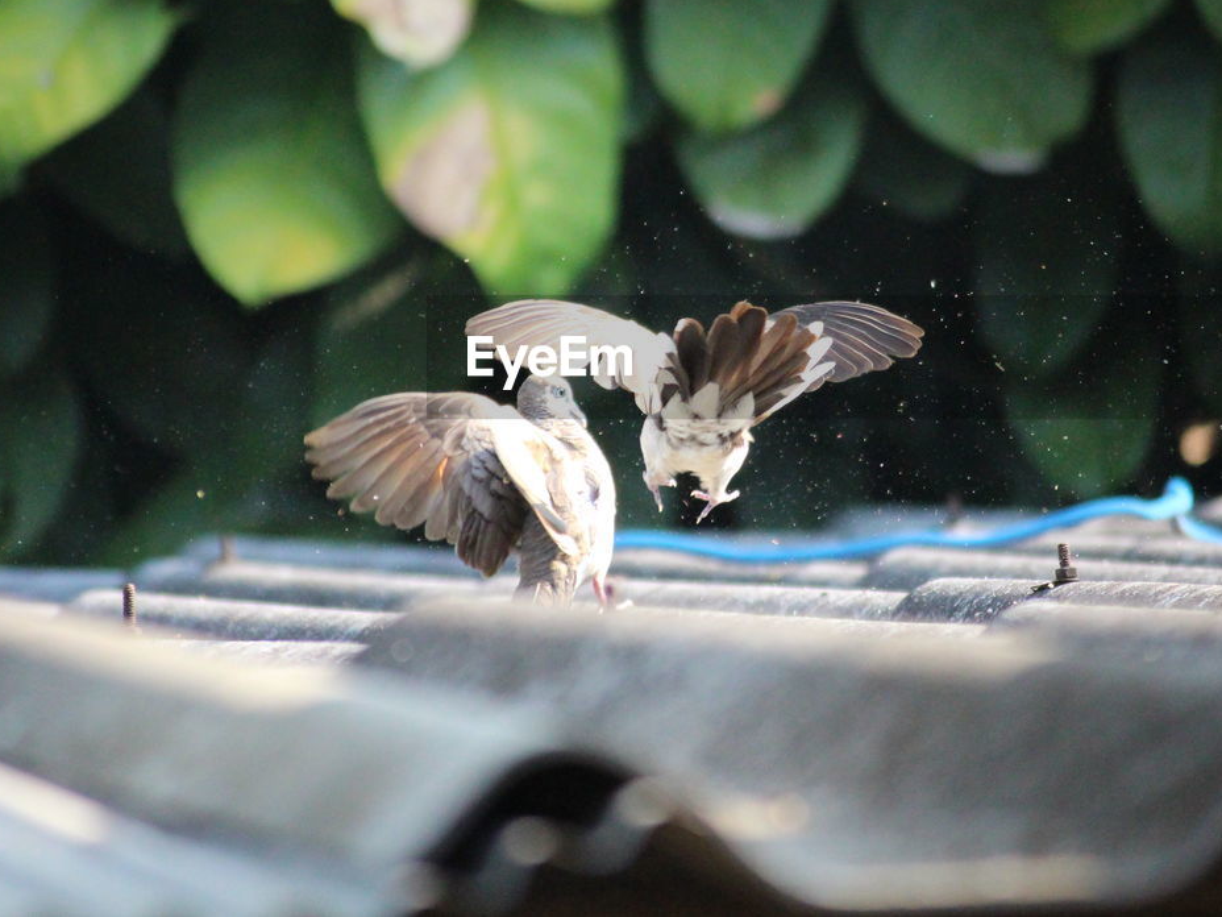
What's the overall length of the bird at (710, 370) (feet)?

0.8 ft

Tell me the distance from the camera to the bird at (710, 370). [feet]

5.6 ft

